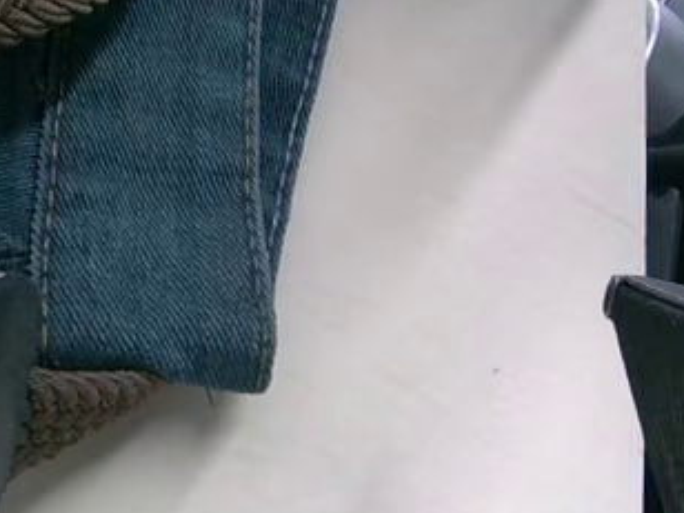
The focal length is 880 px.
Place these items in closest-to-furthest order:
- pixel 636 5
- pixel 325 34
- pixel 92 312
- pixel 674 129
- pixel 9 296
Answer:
1. pixel 9 296
2. pixel 92 312
3. pixel 325 34
4. pixel 636 5
5. pixel 674 129

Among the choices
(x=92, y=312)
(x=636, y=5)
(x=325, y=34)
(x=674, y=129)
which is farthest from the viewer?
(x=674, y=129)

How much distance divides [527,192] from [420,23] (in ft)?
0.153

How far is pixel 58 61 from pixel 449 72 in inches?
3.87

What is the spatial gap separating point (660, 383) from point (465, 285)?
10.1 centimetres

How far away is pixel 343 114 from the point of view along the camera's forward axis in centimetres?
18.8

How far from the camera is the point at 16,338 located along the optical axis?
0.303 feet

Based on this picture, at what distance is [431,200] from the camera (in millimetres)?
196

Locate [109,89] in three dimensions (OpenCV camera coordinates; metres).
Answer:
(-0.039, -0.027, 0.141)

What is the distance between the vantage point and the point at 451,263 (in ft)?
0.642

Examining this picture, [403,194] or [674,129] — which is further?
[674,129]

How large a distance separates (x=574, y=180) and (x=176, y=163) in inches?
4.42

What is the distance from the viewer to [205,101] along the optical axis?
5.89 inches

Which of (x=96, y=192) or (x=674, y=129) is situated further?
(x=674, y=129)

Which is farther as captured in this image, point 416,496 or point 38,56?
point 416,496

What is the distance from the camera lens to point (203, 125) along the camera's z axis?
0.486 feet

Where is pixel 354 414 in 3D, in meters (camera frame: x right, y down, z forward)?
(0.002, 0.031, 0.175)

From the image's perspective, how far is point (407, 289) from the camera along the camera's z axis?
18.8 centimetres

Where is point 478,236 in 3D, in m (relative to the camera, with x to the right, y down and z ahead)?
(0.030, -0.005, 0.201)

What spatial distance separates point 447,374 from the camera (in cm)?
18.9

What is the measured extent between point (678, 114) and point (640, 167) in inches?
9.03

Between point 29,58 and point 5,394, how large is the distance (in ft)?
0.216

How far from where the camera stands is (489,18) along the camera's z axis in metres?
0.214
